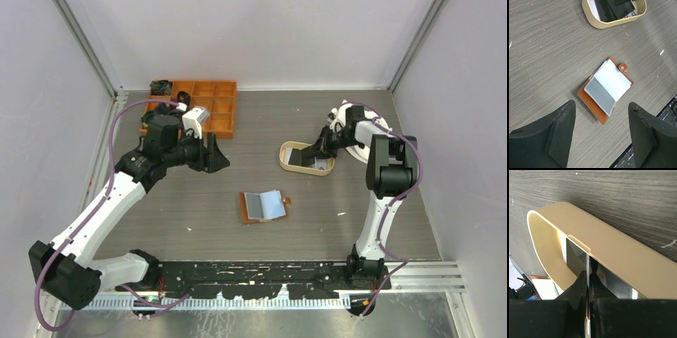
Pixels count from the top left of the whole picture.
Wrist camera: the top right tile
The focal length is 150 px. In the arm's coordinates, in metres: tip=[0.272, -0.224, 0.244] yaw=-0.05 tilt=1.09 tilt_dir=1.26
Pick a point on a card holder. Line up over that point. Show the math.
Card holder: at (590, 105)
Where the gripper would land: (559, 106)
Gap right in the image ≈ 0.061 m
Gap up in the image ≈ 0.002 m
Image right, in the arm's axes = (cos(yaw), sin(yaw)) = (cos(-0.05), sin(-0.05)) = (0.999, -0.050)
Image up, in the arm's axes = (-sin(yaw), cos(yaw)) = (0.050, 0.999)
Move = gap right * image right + gap up * image up = 0.061 * (0.999, -0.050) + 0.002 * (0.050, 0.999) = (0.061, -0.001) m
New position = tip + move = (0.272, -0.224) + (0.061, -0.001) = (0.333, -0.225) m
Distance to move = sqrt(0.061^2 + (-0.001)^2) = 0.061 m
Lined up already (within 0.02 m)? 0.061 >= 0.02, so no
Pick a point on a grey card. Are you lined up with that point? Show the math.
Grey card: at (600, 95)
Where the gripper would land: (559, 106)
Gap right in the image ≈ 0.093 m
Gap up in the image ≈ 0.026 m
Image right, in the arm's axes = (cos(yaw), sin(yaw)) = (cos(-0.05), sin(-0.05)) = (0.999, -0.050)
Image up, in the arm's axes = (-sin(yaw), cos(yaw)) = (0.050, 0.999)
Move = gap right * image right + gap up * image up = 0.093 * (0.999, -0.050) + 0.026 * (0.050, 0.999) = (0.094, 0.021) m
New position = tip + move = (0.272, -0.224) + (0.094, 0.021) = (0.366, -0.203) m
Distance to move = sqrt(0.094^2 + 0.021^2) = 0.096 m
Lined up (within 0.02 m)? 0.096 >= 0.02, so no
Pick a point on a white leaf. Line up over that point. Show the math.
White leaf: at (614, 78)
Where the gripper would land: (559, 106)
Gap right in the image ≈ 0.141 m
Gap up in the image ≈ 0.074 m
Image right, in the arm's axes = (cos(yaw), sin(yaw)) = (cos(-0.05), sin(-0.05)) = (0.999, -0.050)
Image up, in the arm's axes = (-sin(yaw), cos(yaw)) = (0.050, 0.999)
Move = gap right * image right + gap up * image up = 0.141 * (0.999, -0.050) + 0.074 * (0.050, 0.999) = (0.145, 0.067) m
New position = tip + move = (0.272, -0.224) + (0.145, 0.067) = (0.417, -0.157) m
Distance to move = sqrt(0.145^2 + 0.067^2) = 0.160 m
Lined up already (within 0.02 m)? 0.160 >= 0.02, so no
